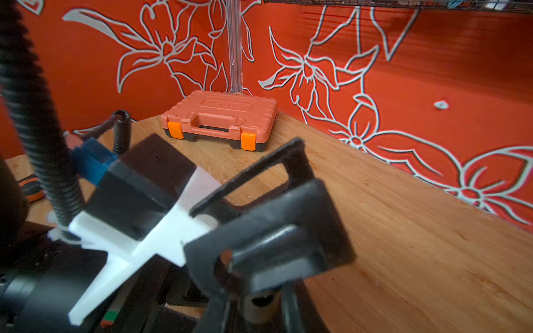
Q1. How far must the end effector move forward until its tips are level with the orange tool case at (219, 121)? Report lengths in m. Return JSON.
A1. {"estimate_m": 0.394}

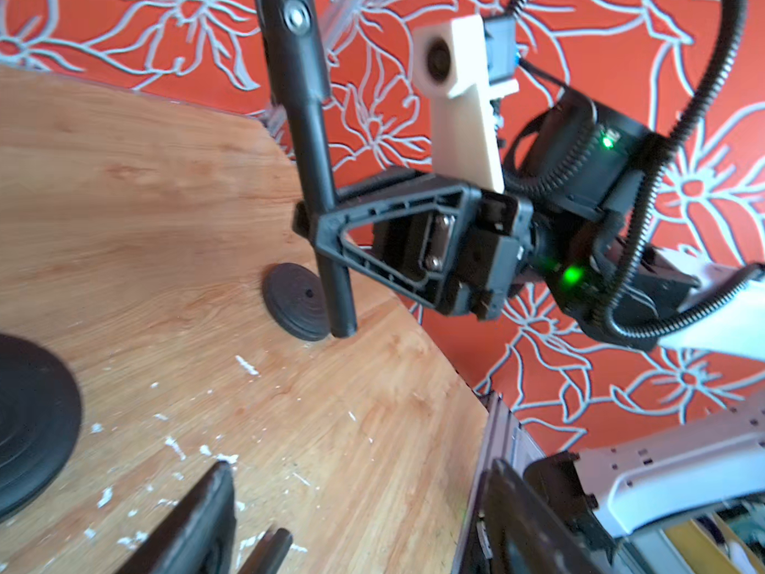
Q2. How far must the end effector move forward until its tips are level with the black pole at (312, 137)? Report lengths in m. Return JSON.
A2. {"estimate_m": 0.117}

